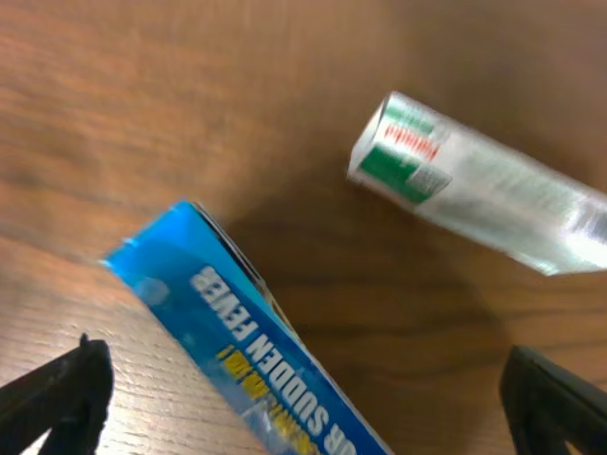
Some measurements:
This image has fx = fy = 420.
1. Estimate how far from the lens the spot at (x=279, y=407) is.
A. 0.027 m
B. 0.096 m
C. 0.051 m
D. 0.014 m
B
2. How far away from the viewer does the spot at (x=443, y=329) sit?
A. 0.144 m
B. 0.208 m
B
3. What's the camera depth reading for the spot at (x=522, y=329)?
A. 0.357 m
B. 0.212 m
B
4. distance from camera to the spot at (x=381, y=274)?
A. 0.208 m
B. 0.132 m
A
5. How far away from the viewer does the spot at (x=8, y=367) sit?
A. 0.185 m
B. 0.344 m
A
